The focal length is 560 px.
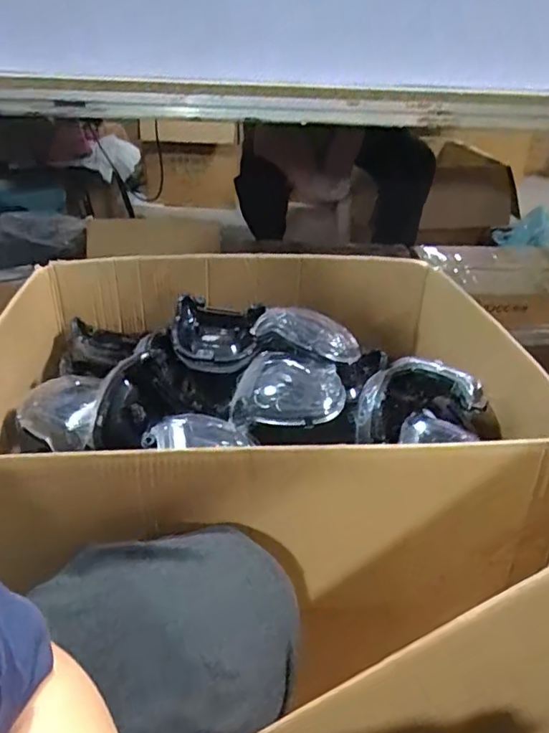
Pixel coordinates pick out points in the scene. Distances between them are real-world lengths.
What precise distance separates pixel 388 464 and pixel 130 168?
5.489 feet

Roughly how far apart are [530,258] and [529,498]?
1.178m

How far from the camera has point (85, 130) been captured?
1.684m

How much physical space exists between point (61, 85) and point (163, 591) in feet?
2.225

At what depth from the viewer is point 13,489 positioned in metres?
0.506

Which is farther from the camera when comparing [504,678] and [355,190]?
[355,190]

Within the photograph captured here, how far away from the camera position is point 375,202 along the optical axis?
6.119ft

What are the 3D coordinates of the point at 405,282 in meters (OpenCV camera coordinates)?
(0.206, -0.132, 0.884)

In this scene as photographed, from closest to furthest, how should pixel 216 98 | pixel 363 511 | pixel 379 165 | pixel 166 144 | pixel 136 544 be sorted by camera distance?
1. pixel 136 544
2. pixel 363 511
3. pixel 216 98
4. pixel 379 165
5. pixel 166 144

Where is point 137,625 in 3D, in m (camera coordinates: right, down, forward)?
(-0.101, 0.191, 0.415)

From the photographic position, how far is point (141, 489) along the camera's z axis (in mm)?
526

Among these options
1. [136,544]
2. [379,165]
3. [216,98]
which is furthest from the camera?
[379,165]

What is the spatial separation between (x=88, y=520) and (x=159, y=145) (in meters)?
1.732

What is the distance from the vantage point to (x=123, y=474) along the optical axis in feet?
1.700

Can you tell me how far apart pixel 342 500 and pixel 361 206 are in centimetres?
150.5

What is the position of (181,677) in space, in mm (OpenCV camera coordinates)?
(-66, 222, 402)

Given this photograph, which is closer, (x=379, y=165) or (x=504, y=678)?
(x=504, y=678)

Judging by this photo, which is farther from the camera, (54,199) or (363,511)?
(54,199)

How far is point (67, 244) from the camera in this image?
141.3 centimetres

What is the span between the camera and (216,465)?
0.523m

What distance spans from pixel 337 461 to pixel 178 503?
157 mm

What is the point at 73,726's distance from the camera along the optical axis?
28.2cm

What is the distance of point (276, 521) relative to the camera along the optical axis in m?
0.550
